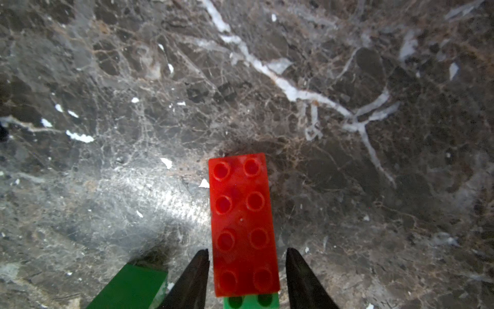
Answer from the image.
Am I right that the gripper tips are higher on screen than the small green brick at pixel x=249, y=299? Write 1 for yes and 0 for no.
1.
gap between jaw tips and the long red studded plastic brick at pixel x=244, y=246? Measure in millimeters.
15 mm.
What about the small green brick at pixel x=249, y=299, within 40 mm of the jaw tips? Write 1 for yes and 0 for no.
1
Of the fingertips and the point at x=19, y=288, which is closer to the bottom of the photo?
The point at x=19, y=288.
